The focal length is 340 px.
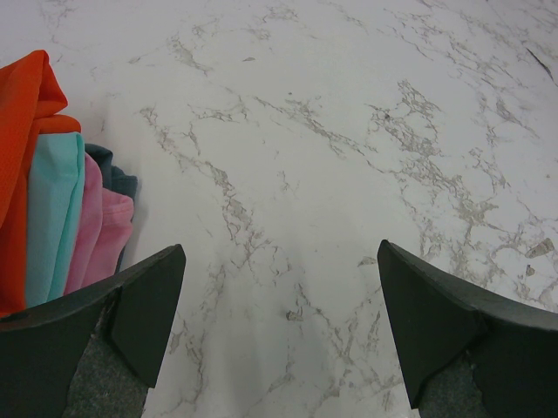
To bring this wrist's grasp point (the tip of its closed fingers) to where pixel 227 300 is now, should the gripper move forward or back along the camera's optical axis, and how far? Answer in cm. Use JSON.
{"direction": "forward", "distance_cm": 6.6}

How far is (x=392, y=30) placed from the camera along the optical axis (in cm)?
36.7

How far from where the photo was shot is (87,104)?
296mm

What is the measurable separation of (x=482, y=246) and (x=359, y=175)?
0.10 meters

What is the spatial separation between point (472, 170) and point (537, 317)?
0.23 m

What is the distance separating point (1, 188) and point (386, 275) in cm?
17.2

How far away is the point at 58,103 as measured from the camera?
22.5 cm

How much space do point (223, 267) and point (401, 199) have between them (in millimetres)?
140

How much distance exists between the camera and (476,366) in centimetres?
7.4

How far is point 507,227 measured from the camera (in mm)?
248

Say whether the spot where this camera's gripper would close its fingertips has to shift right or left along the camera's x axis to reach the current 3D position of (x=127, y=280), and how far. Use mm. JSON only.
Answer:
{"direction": "left", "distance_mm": 44}

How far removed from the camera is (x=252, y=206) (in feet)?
0.82

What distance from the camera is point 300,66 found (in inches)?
13.02

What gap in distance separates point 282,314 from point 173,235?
92 millimetres

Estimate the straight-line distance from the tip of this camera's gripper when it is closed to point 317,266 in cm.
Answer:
8.5

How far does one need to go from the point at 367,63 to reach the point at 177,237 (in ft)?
0.82

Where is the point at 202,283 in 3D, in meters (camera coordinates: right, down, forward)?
(-0.052, 0.047, 0.220)

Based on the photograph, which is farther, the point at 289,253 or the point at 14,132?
the point at 289,253

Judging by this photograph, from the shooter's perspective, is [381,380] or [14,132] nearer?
[14,132]

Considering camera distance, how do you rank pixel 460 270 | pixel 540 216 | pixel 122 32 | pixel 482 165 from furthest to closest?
pixel 122 32 > pixel 482 165 > pixel 540 216 > pixel 460 270

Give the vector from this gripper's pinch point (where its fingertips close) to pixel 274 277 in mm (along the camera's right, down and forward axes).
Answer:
(-5, 25, 74)

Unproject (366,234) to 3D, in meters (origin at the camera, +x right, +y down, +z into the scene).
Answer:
(0.058, 0.017, 0.242)

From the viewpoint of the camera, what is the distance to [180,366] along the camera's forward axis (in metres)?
0.20

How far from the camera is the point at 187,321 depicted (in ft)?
0.68

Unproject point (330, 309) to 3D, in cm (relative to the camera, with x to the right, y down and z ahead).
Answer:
(2.9, 6.2, 21.4)

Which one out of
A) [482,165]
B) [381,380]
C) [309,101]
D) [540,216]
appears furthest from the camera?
[309,101]

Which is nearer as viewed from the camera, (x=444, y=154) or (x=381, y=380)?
(x=381, y=380)
